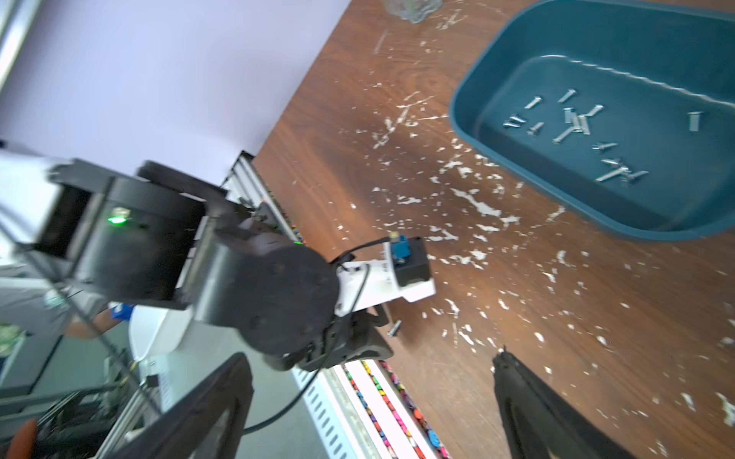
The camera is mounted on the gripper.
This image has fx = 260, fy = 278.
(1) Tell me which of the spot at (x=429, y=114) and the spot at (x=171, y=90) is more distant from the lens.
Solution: The farther one is the spot at (x=171, y=90).
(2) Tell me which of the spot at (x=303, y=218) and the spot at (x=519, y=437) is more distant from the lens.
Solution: The farther one is the spot at (x=303, y=218).
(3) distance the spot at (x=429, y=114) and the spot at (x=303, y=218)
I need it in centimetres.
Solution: Looks like 27.7cm.
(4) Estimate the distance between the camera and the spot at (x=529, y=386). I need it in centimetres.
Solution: 7.5cm.
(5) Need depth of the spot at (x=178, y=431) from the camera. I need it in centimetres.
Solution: I'd say 6.4cm.
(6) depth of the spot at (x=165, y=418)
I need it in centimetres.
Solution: About 6.7cm from the camera.
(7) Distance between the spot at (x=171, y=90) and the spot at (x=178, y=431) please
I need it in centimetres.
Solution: approx 65.6cm
